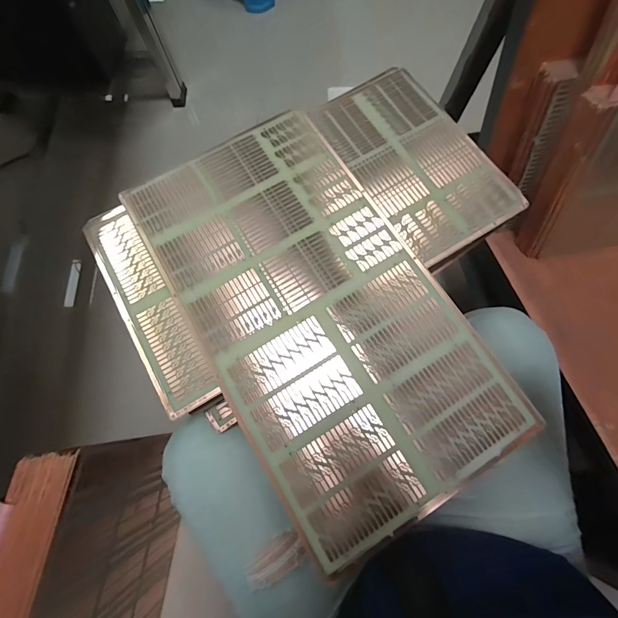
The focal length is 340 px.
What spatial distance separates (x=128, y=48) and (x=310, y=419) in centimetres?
120.2

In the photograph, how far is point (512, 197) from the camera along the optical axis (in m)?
0.40

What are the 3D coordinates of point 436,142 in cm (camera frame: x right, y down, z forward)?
(15.9, -20.7, 42.1)

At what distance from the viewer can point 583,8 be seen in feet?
1.33

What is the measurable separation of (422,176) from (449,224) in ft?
0.23

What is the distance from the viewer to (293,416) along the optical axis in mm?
336

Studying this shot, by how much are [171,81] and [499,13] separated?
890mm

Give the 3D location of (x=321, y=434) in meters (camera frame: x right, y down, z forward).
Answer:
(0.012, 0.120, 0.332)

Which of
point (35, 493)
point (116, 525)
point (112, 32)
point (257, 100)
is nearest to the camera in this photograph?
point (35, 493)

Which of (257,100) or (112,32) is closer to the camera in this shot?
(112,32)

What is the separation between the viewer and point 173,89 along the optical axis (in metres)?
1.05

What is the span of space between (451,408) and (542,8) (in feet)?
1.68

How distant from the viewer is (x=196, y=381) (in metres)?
0.35

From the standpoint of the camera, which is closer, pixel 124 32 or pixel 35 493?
pixel 35 493

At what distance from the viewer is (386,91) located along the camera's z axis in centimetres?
44.4

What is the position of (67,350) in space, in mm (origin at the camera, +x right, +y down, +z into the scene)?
(-602, 103, 863)

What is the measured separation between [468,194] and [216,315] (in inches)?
12.65

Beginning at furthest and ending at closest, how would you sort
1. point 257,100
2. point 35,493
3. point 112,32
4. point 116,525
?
point 257,100, point 112,32, point 116,525, point 35,493

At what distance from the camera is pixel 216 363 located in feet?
1.15

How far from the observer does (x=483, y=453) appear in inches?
12.68

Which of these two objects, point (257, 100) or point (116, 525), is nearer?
point (116, 525)

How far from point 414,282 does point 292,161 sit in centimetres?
20.7

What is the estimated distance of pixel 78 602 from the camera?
1.550ft
